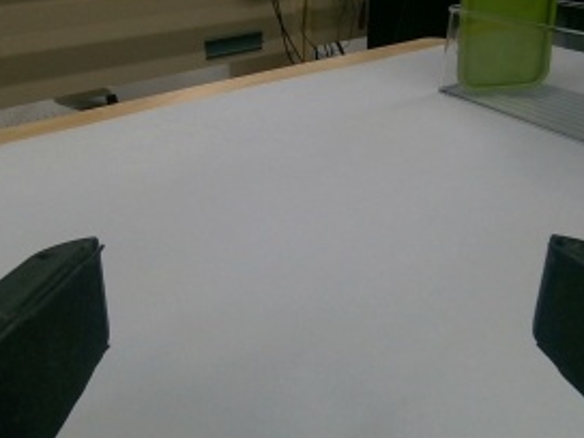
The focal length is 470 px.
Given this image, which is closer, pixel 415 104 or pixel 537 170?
pixel 537 170

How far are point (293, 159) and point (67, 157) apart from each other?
0.17 m

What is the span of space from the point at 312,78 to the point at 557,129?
231mm

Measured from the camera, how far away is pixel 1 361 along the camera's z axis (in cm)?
5.9

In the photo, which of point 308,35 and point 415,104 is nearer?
point 415,104

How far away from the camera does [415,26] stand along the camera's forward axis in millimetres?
1423

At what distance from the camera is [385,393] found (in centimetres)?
17.5

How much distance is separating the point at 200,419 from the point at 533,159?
0.28 metres

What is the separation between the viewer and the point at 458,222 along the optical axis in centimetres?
26.8

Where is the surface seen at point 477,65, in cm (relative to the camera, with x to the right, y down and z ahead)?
(15.7, -13.0, 40.6)

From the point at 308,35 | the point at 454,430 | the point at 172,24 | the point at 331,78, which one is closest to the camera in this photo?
the point at 454,430

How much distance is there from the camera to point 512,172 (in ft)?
1.03

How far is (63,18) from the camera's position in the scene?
1.23 m

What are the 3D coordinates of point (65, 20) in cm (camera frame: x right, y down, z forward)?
(-61.2, -53.6, 123.2)

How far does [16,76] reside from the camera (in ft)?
4.04

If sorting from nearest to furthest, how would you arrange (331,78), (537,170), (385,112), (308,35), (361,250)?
(361,250) → (537,170) → (385,112) → (331,78) → (308,35)

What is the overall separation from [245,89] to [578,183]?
0.968 feet

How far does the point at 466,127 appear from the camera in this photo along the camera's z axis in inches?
14.88

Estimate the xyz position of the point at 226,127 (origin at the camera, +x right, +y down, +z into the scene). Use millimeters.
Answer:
(-54, -75, 384)

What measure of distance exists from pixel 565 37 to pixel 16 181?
40.2 centimetres

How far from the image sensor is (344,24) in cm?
173.1

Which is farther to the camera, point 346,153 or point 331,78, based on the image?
point 331,78

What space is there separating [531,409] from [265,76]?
46.9cm
